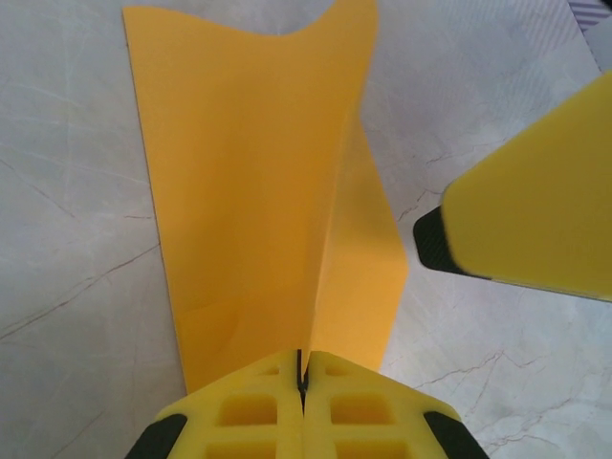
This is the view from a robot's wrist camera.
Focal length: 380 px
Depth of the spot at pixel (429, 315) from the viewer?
Approx. 158 mm.
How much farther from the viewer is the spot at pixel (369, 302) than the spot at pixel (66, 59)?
Approx. 36 mm.
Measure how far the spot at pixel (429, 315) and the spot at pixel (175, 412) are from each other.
Approx. 122 mm.
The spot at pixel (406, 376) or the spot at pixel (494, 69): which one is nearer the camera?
The spot at pixel (406, 376).
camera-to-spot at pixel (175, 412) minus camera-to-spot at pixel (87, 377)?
Approx. -25 mm.
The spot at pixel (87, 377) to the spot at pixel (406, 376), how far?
Approx. 108 mm.
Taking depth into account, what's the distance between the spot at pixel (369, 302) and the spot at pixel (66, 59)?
Approx. 123 mm.
